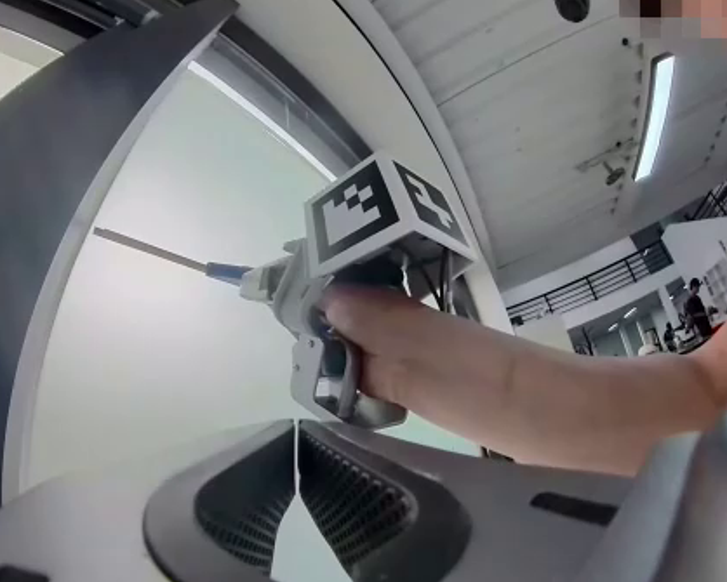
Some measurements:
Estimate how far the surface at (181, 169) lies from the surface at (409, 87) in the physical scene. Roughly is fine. Roughly 1.32 m.
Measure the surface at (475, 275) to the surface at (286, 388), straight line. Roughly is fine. About 2.57 m, straight-line.
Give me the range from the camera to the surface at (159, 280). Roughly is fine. Somewhere near 0.22 m.
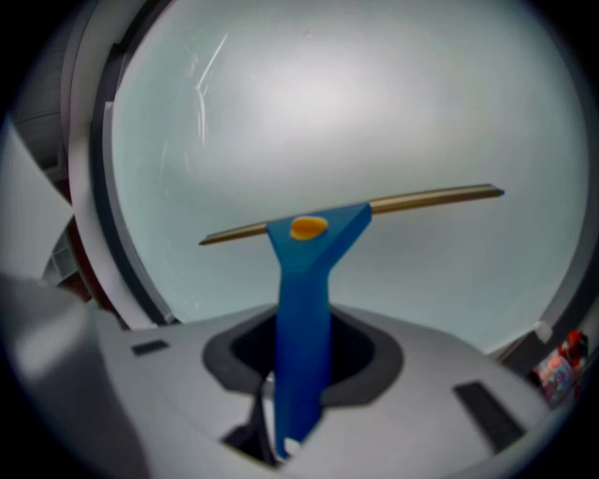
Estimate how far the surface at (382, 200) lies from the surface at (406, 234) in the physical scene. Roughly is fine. Roughly 0.04 m.
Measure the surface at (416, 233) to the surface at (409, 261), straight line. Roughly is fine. About 0.03 m, straight-line.
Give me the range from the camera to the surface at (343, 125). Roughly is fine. Somewhere near 0.10 m.
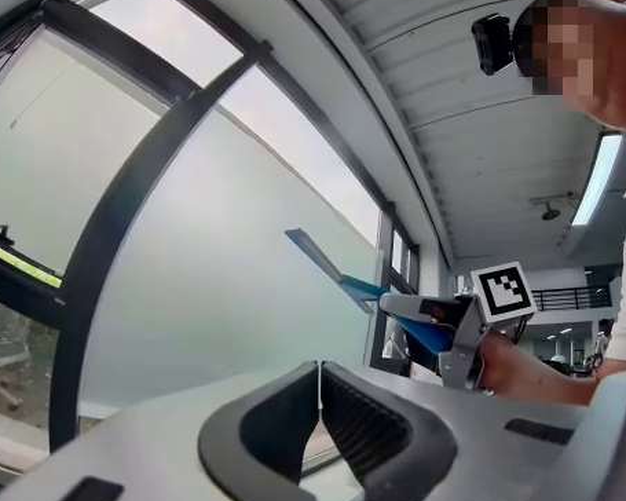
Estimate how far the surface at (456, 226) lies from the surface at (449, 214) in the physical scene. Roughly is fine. Roughly 0.32 m.
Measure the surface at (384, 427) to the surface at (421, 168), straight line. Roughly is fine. About 2.03 m, straight-line.
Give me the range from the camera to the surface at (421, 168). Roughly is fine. Somewhere near 1.67 m.
